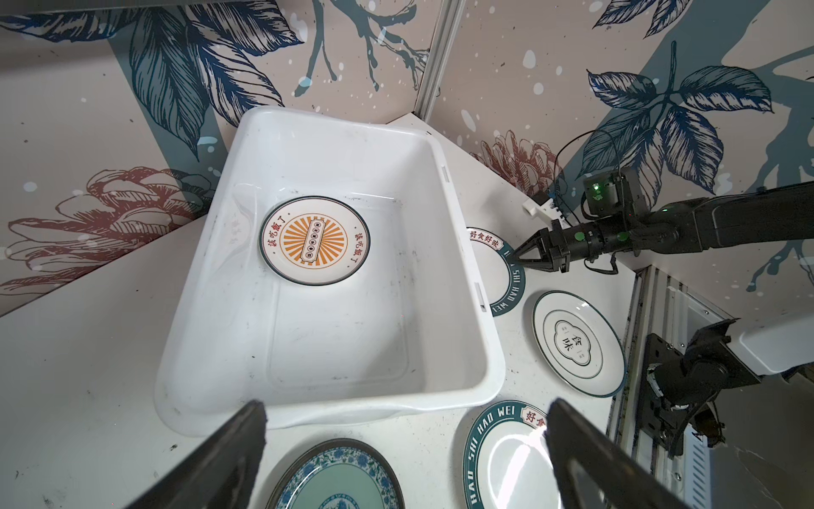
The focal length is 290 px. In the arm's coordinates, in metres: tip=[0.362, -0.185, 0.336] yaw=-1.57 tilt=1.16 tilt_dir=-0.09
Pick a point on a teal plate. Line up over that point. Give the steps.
Teal plate: pixel (340, 476)
Going straight down, the gripper lands at: (344, 475)
Offset right in the image ≈ -0.004 m
Offset up in the image ≈ 0.000 m
Image right, in the arm's axes = (cos(yaw), sin(yaw)) = (cos(-1.57), sin(-1.57)) = (0.001, -1.000)
Image up, in the arm's axes = (-sin(yaw), cos(yaw)) = (1.000, 0.001)
Move = offset right * image right + offset up * image up = -0.004 * (0.001, -1.000) + 0.000 * (1.000, 0.001) = (0.000, 0.004) m
Goal = tip + move = (0.362, -0.185) + (0.000, 0.004) = (0.362, -0.181) m
Length of the move = sqrt(0.000^2 + 0.004^2) = 0.004 m
Lined up already (within 0.02 m)? 0.004 < 0.02, so yes
